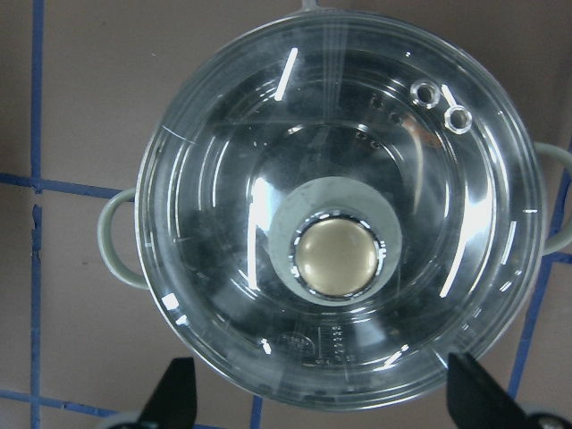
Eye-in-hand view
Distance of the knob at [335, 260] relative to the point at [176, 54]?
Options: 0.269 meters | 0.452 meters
0.269 meters

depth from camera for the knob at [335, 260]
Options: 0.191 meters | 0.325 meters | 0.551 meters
0.191 meters

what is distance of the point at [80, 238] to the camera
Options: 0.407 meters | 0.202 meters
0.407 meters

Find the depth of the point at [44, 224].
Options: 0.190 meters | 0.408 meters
0.408 meters

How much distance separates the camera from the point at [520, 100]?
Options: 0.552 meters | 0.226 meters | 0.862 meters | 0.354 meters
0.354 meters

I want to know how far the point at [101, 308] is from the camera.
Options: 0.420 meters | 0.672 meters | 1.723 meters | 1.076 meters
0.420 meters

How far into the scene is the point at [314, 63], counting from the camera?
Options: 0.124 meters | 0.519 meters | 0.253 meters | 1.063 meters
0.253 meters

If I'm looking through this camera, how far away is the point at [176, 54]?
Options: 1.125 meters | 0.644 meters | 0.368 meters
0.368 meters

